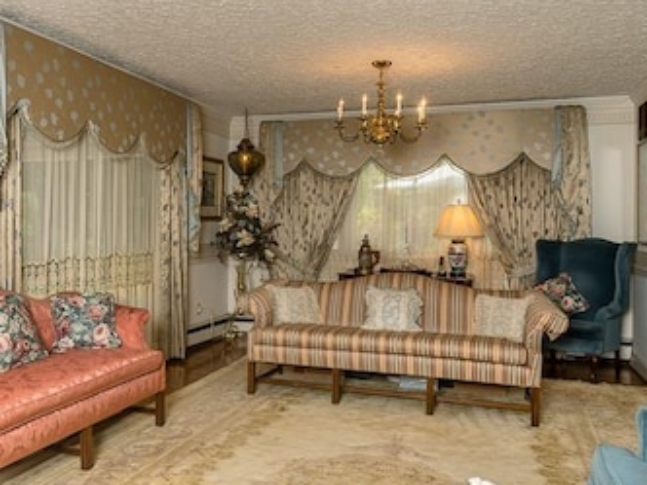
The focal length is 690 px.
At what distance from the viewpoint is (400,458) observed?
3753mm

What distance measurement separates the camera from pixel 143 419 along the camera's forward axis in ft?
13.8

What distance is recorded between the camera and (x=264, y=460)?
362cm

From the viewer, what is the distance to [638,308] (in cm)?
648

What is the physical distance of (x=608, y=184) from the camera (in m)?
6.96

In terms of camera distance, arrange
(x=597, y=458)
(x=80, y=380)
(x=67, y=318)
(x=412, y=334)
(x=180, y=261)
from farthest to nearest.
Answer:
1. (x=180, y=261)
2. (x=412, y=334)
3. (x=67, y=318)
4. (x=80, y=380)
5. (x=597, y=458)

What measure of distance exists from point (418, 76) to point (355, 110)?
1.43 metres

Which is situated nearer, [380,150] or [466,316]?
[466,316]

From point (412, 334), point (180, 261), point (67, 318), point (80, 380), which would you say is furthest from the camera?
point (180, 261)

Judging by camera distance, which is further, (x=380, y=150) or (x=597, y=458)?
(x=380, y=150)

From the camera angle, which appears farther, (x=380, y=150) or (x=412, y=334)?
(x=380, y=150)

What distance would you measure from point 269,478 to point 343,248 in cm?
438

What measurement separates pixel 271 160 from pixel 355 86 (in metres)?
1.80

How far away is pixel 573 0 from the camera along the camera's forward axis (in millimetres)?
4000

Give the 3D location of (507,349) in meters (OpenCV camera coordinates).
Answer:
(1.15, 0.68, 4.65)

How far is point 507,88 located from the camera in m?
6.33

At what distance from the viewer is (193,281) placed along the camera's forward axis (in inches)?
268

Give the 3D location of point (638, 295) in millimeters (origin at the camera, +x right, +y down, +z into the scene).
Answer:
(2674, 455, 6485)

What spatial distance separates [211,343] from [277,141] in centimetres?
233

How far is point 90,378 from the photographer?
3.36 m

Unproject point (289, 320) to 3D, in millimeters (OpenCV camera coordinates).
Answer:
(-275, 601, 5366)

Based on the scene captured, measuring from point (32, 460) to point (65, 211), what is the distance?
1.94 metres

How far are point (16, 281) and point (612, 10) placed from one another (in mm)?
3856
